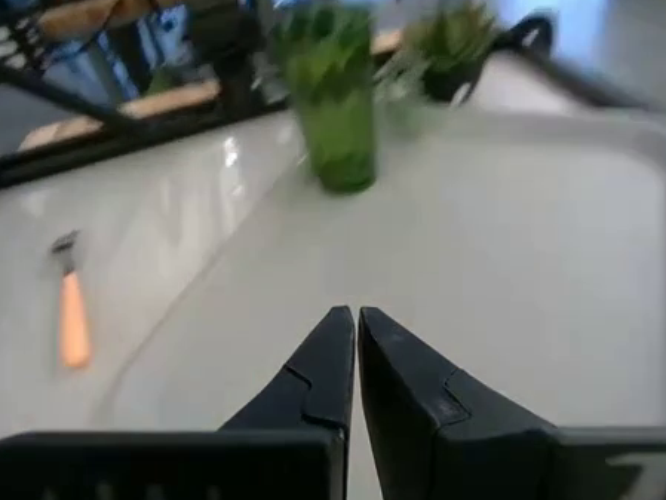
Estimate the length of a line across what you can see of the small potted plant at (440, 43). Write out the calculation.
Actual span ≈ 9.6 cm
Edges: (405, 28), (484, 62)
Apparent span = √((484 − 405)² + (62 − 28)²) = 86 px
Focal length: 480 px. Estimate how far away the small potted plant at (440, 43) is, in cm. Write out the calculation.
Depth = focal length × actual span / apparent span = 480 × 9.6 / 86 = 53.6 cm
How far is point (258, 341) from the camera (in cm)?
36.4
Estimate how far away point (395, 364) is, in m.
0.076
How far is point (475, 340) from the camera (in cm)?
32.7
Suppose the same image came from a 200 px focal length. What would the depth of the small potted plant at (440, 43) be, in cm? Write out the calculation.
Depth = focal length × actual span / apparent span = 200 × 9.6 / 86 = 22.3 cm
